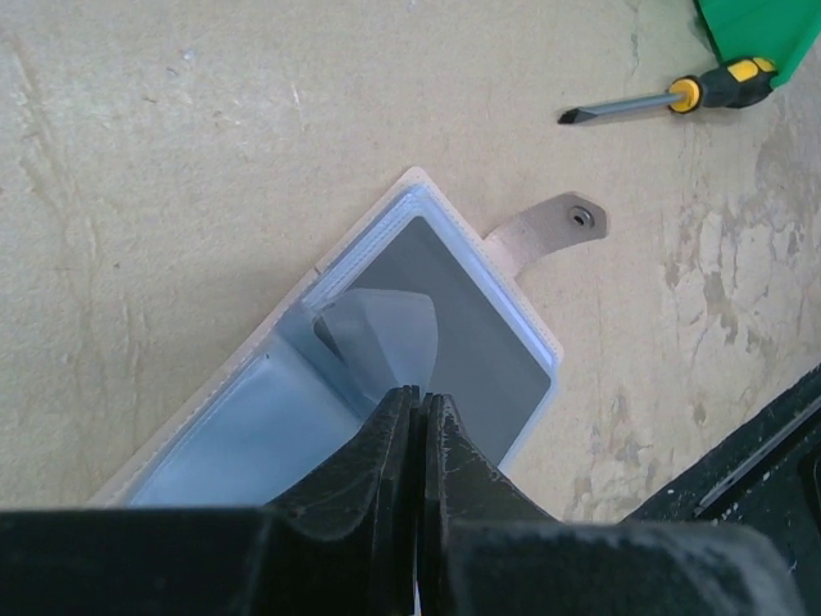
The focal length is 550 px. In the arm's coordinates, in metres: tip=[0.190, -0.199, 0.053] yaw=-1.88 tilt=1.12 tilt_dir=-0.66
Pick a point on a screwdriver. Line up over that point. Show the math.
Screwdriver: pixel (733, 86)
Going straight down, the gripper lands at: (360, 403)
Gap right in the picture ≈ 0.222 m
Gap up in the picture ≈ 0.183 m
Picture right, in the arm's axes = (cos(yaw), sin(yaw)) = (cos(-1.88), sin(-1.88)) = (-0.304, -0.953)
Picture up, in the arm's axes = (-sin(yaw), cos(yaw)) = (0.953, -0.304)
Move = gap right × picture right + gap up × picture up = 0.222 × (-0.304, -0.953) + 0.183 × (0.953, -0.304) = (0.107, -0.267) m
Goal = tip + move = (0.190, -0.199) + (0.107, -0.267) = (0.297, -0.466) m
Distance to move = √(0.107² + (-0.267)²) = 0.288 m
Lined up before the move (within 0.02 m)? 0.288 ≥ 0.02, so no
